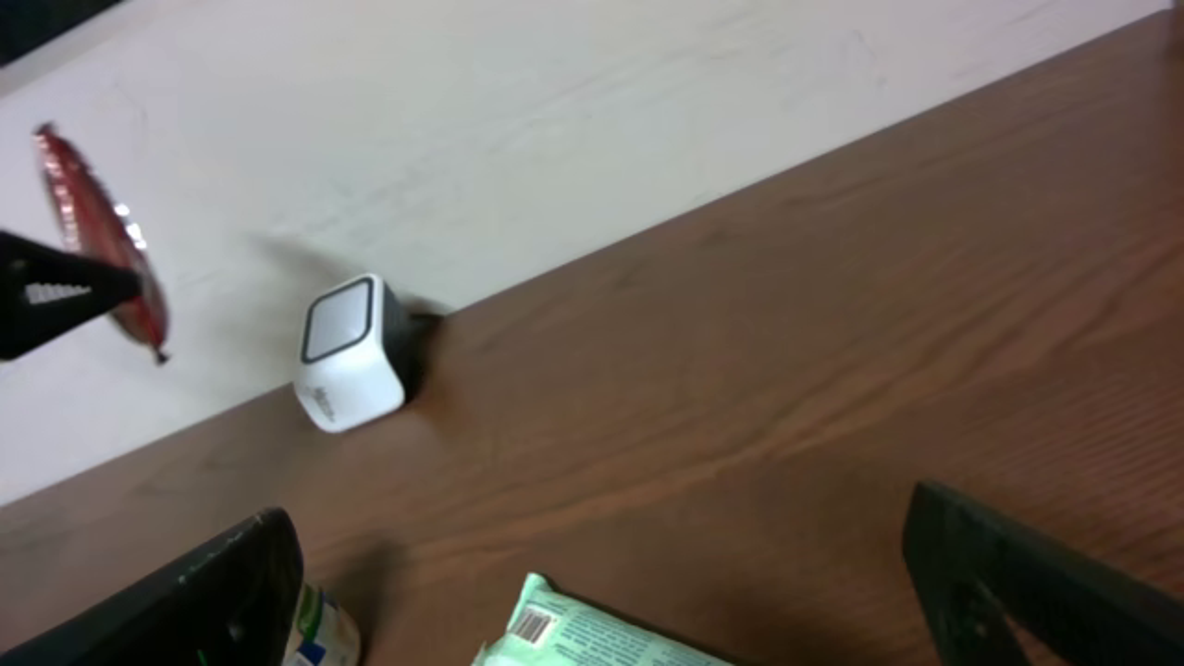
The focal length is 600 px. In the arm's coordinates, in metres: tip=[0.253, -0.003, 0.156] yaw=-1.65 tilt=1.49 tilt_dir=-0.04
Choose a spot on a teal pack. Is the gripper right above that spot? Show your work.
Teal pack: pixel (561, 635)
Spot straight below the gripper: below the picture
Offset right in the picture ≈ -0.072 m
Offset up in the picture ≈ 0.089 m
Picture right, in the arm's axes = (cos(yaw), sin(yaw)) = (cos(-1.65), sin(-1.65)) = (-0.079, -0.997)
Picture up, in the arm's axes = (-sin(yaw), cos(yaw)) = (0.997, -0.079)
Move = offset right · picture right + offset up · picture up = -0.072 · (-0.079, -0.997) + 0.089 · (0.997, -0.079) = (0.094, 0.065) m
Goal = tip + move = (0.253, -0.003) + (0.094, 0.065) = (0.347, 0.062) m
Distance to move = √(0.094² + 0.065²) = 0.114 m
Lined up (within 0.02 m)? 0.114 ≥ 0.02, so no
